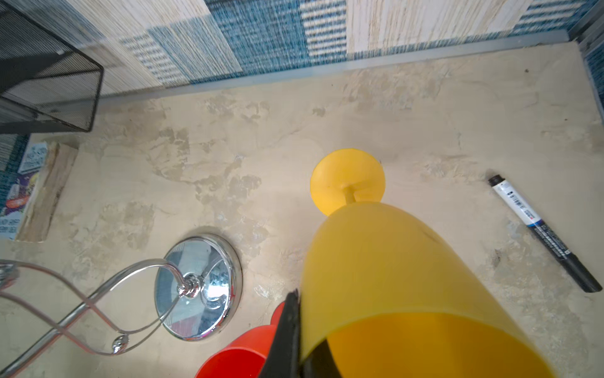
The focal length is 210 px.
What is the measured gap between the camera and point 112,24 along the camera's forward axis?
0.357 m

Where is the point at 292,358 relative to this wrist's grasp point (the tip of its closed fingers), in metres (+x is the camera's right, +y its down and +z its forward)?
(-0.002, -0.004, -0.033)

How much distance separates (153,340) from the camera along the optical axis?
0.342 m

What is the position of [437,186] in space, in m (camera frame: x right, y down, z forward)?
(0.197, -0.002, 0.302)

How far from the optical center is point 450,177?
0.301 metres

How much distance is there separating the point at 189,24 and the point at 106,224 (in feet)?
1.252

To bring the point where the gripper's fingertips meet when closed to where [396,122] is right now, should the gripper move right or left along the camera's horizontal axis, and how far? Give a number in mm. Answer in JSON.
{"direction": "right", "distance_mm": 155}

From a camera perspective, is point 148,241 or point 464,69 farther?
point 148,241

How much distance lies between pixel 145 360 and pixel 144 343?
0.022 meters

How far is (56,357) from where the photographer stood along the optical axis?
375mm

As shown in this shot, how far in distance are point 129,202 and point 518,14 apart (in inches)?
28.39

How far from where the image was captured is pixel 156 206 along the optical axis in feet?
1.311

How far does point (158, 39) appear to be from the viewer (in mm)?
381

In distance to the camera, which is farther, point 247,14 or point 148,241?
point 148,241

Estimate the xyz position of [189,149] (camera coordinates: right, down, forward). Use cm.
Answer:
(-21.3, -6.9, 41.4)

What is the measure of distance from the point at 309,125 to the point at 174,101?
302mm

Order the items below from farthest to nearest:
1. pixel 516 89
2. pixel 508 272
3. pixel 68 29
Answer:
pixel 68 29 > pixel 516 89 > pixel 508 272

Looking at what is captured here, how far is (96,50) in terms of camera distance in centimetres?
40.6

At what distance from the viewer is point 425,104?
33.3 centimetres

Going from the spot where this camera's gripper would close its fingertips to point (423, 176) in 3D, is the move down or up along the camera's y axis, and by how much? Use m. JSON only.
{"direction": "up", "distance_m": 0.065}

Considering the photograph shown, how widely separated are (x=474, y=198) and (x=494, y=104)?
0.453 feet

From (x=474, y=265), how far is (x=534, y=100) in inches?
9.27

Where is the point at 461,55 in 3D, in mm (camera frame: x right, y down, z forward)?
(261, -196, 339)

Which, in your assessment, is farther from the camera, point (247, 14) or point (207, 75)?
point (207, 75)

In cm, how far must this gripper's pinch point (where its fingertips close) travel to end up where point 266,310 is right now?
25.4

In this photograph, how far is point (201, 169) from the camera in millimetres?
396

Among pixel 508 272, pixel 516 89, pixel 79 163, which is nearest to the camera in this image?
pixel 508 272
